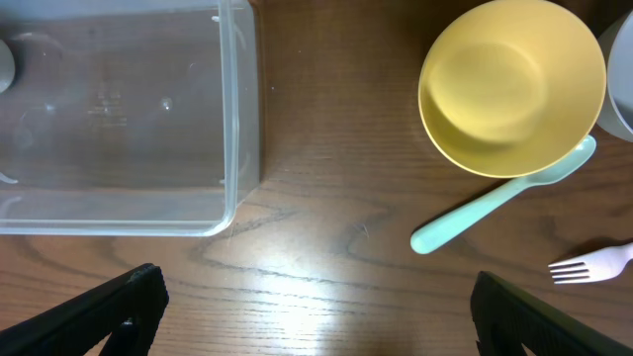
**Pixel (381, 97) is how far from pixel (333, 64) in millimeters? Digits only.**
49

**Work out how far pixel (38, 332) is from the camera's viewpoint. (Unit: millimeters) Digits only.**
56

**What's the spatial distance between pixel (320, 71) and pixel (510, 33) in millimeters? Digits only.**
147

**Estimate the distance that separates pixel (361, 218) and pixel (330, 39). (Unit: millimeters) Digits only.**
155

